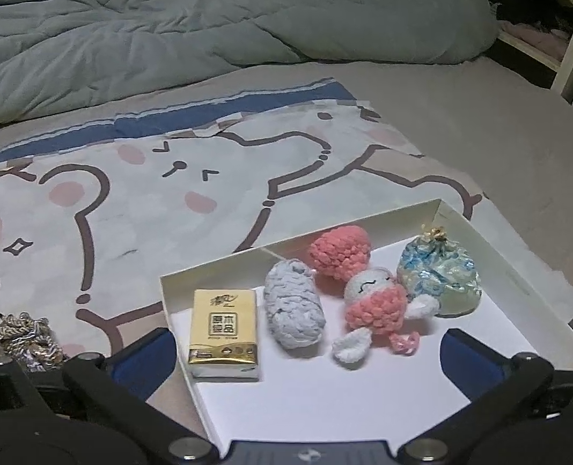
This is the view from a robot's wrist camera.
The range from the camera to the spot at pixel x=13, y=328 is 10.6 inches.
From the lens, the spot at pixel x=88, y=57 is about 23.7 inches away.
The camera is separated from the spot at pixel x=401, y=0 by 36.1 inches.
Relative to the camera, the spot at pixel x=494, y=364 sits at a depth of 3.7 inches.
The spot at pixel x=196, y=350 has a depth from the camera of 11.7 inches.
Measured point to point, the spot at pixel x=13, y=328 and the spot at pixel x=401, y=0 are 43.1 inches apart.
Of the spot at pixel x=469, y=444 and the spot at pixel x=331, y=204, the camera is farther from the spot at pixel x=331, y=204.
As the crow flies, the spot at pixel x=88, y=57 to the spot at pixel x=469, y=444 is 29.7 inches.
